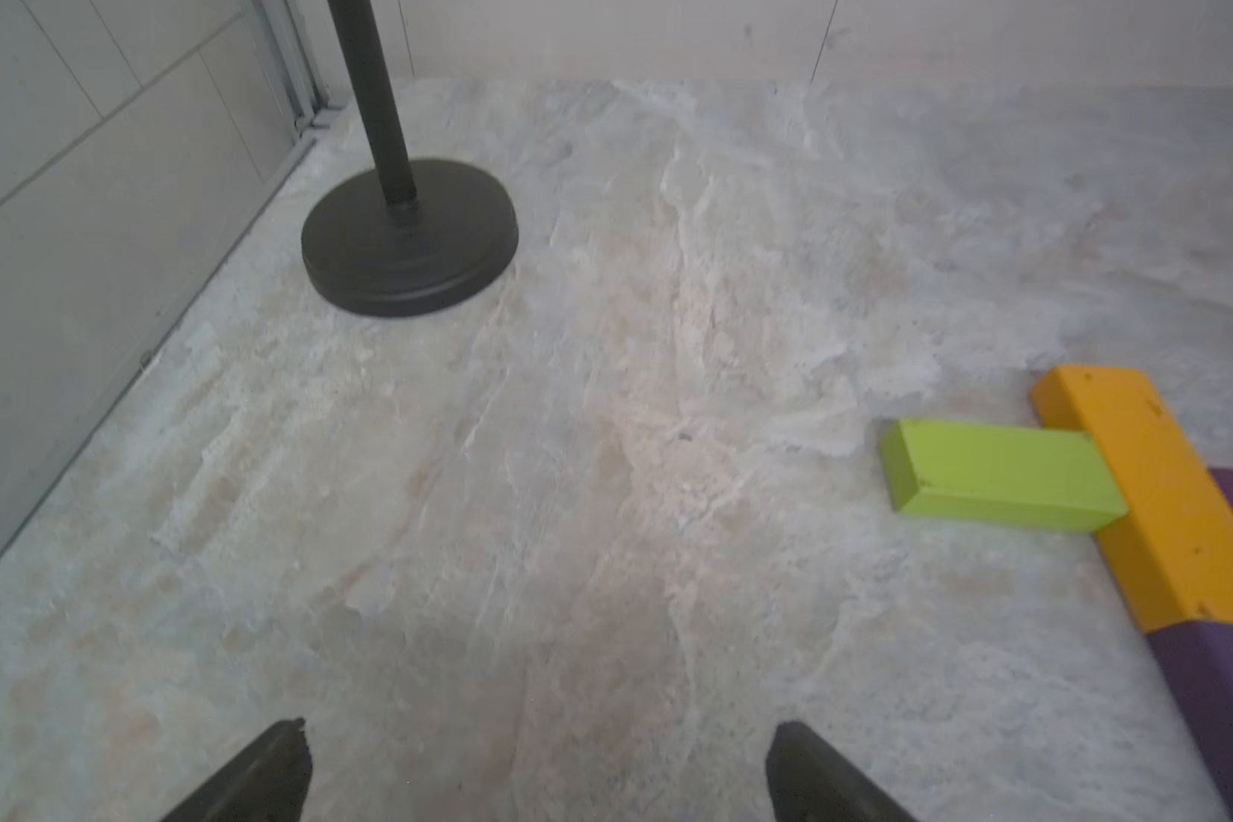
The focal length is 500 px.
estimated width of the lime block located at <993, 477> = 30 mm
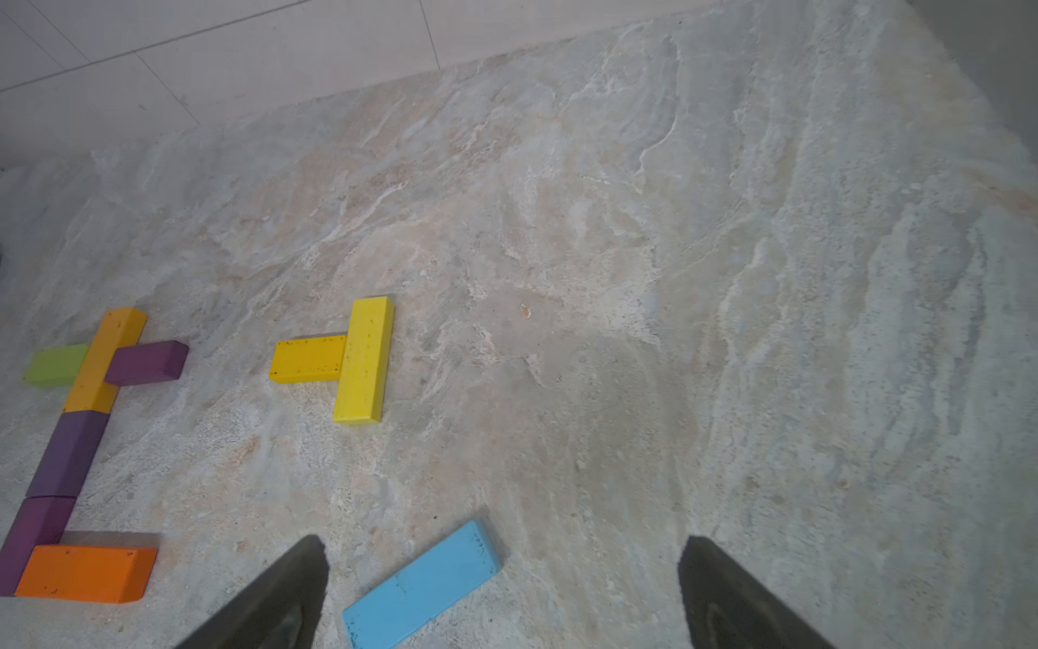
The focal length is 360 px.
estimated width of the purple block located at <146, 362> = 34 mm
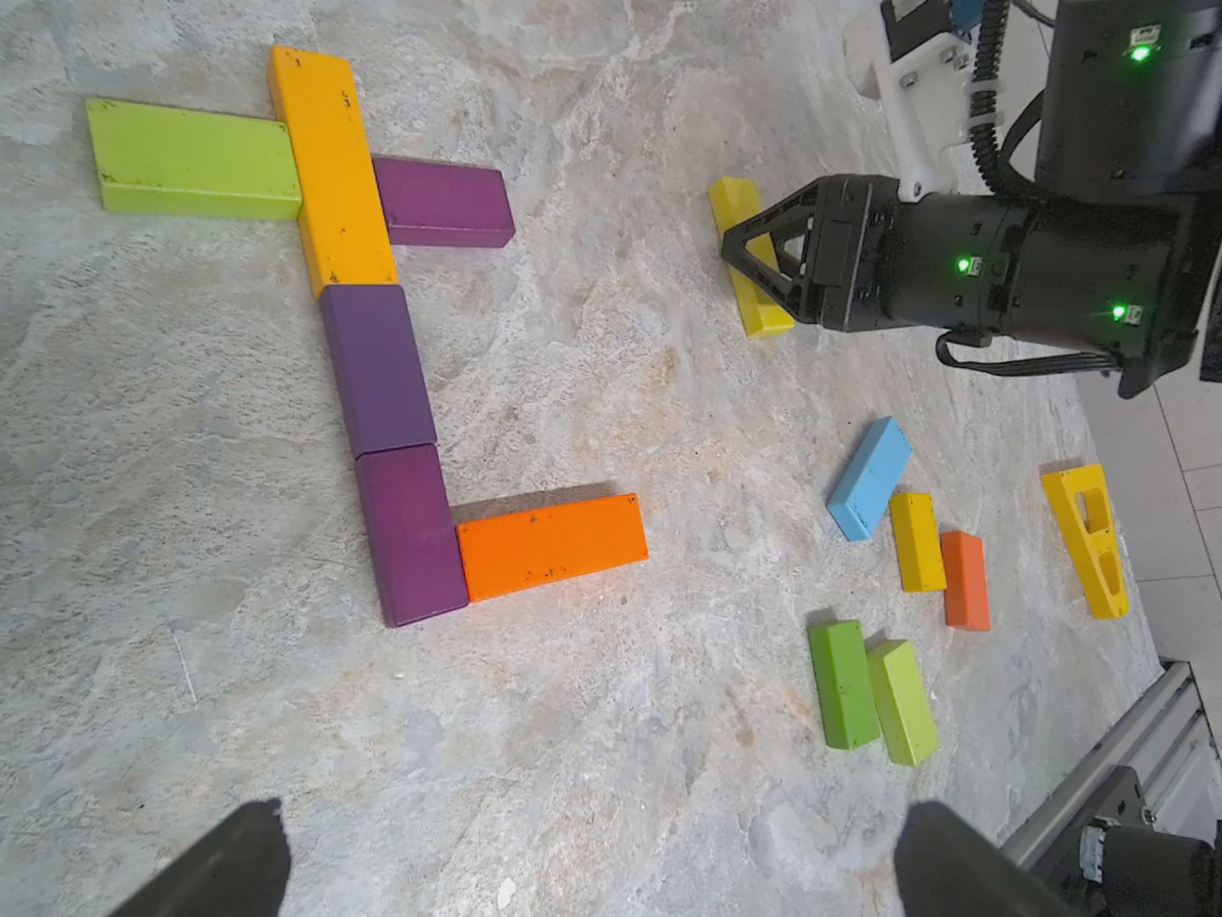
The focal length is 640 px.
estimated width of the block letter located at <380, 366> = 30 mm
